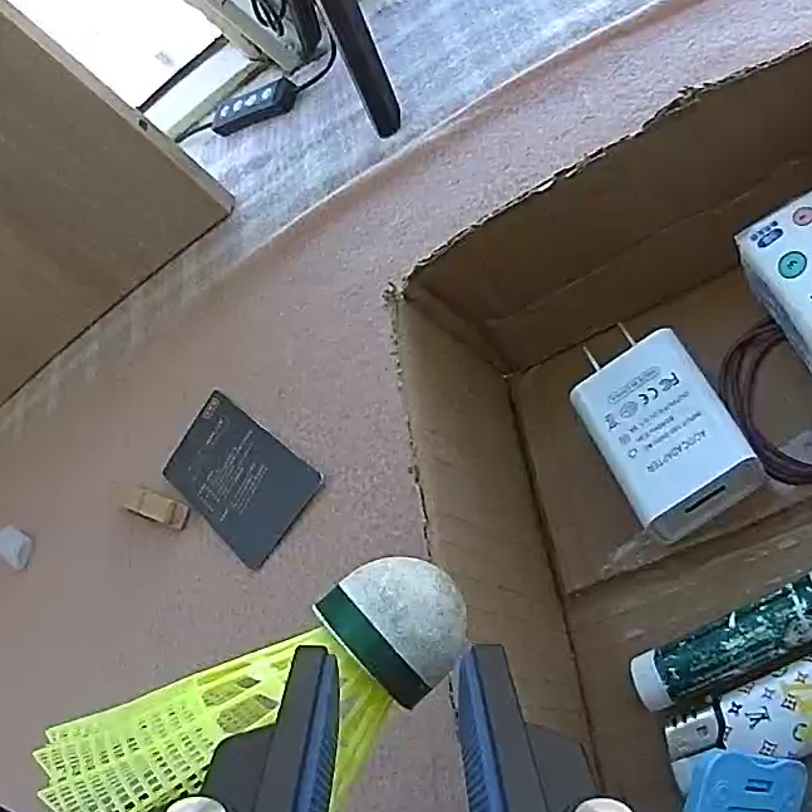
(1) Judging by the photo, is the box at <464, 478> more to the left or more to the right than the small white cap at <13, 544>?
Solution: Right
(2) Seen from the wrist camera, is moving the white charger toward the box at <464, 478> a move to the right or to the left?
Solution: Left
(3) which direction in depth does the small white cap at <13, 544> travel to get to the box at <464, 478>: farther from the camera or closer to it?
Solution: Closer
